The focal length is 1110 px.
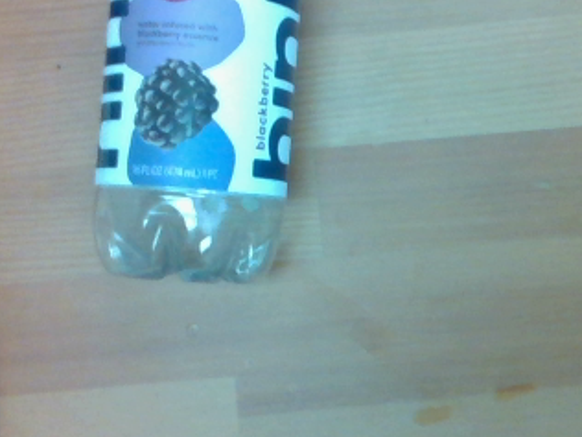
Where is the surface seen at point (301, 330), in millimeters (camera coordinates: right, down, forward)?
(4, 43, 434)

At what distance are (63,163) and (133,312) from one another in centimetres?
6.4

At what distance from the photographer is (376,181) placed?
0.430 m

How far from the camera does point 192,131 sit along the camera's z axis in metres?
0.389

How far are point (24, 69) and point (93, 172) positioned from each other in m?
0.048

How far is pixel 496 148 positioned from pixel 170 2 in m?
0.134

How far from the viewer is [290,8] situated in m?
0.409

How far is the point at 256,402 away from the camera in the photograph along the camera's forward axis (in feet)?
1.429

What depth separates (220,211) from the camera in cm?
39.6

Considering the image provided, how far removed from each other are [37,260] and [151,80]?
99 millimetres

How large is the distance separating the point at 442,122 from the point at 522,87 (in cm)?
3.3

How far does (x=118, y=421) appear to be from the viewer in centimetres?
44.2

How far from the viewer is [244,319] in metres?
0.436

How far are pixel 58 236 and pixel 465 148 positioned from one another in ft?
0.528

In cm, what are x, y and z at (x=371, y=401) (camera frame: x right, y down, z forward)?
(3.1, 7.0, 43.0)

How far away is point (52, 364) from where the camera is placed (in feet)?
1.462

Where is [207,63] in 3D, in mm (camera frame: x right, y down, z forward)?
(-29, -53, 389)

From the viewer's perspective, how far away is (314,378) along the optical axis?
0.433 m
